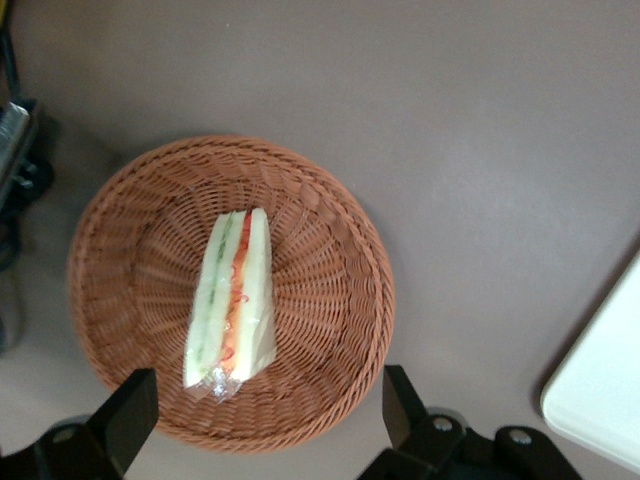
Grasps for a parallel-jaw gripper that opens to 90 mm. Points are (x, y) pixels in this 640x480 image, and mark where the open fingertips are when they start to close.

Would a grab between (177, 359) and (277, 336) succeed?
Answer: Yes

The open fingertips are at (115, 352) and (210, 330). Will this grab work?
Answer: No

